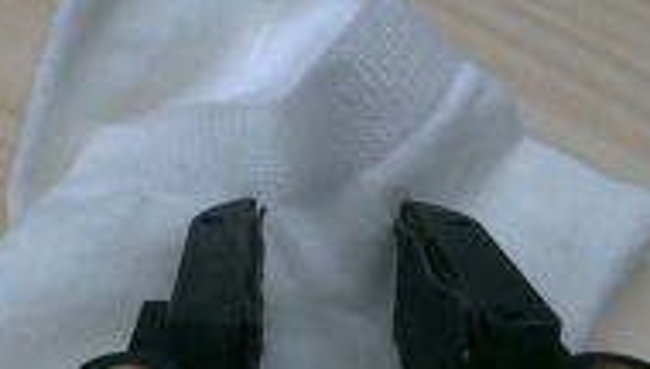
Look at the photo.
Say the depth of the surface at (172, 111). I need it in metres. around 0.118 m
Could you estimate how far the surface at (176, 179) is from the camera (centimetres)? around 10.6 cm
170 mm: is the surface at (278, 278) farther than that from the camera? no
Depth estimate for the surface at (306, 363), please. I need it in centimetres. around 9.3 cm
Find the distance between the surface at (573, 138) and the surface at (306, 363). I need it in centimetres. around 7.1 cm
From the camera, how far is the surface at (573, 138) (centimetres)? around 13.7 cm
